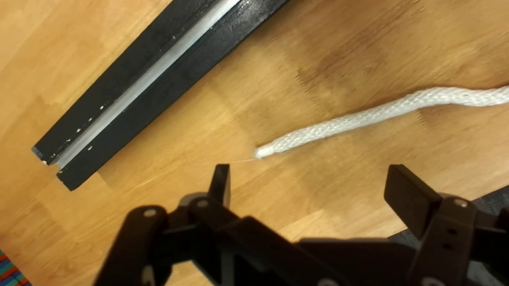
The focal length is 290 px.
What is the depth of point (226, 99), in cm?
34.1
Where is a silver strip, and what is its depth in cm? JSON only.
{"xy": [128, 99], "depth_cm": 30.7}
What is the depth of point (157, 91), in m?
0.295
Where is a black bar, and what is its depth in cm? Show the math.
Position in the image: (236, 26)
Edges: (161, 75), (180, 96)
Size in pixels = sqrt((180 - 161)^2 + (96 - 75)^2) = 28 px
Physical size ≈ 2.7 cm
Distance from the camera = focal length * physical size / size in pixels = 290 * 2.7 / 28 = 28.0 cm
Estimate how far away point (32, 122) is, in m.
0.407
